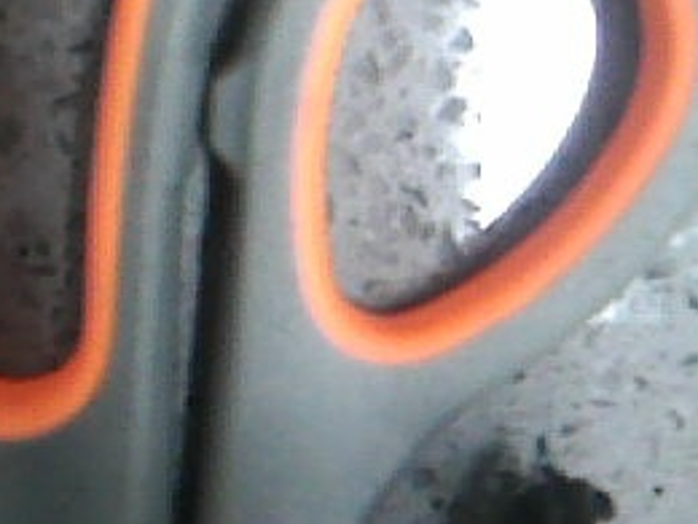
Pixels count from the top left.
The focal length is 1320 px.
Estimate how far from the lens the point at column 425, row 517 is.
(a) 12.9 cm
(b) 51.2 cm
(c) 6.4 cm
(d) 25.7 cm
(a) 12.9 cm
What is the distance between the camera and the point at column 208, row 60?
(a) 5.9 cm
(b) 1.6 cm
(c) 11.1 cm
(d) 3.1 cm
(c) 11.1 cm
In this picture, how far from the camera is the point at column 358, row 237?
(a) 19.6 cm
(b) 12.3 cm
(b) 12.3 cm
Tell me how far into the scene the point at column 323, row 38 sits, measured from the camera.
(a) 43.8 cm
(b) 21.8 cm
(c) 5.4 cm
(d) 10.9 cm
(d) 10.9 cm
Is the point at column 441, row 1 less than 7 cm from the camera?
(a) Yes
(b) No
(b) No
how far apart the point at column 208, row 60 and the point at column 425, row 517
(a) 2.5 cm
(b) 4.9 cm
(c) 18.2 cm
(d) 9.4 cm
(b) 4.9 cm
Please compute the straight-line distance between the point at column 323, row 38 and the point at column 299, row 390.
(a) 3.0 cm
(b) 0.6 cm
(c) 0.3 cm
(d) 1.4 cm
(a) 3.0 cm
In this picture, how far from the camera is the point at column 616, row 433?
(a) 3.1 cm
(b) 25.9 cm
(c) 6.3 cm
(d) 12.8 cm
(d) 12.8 cm
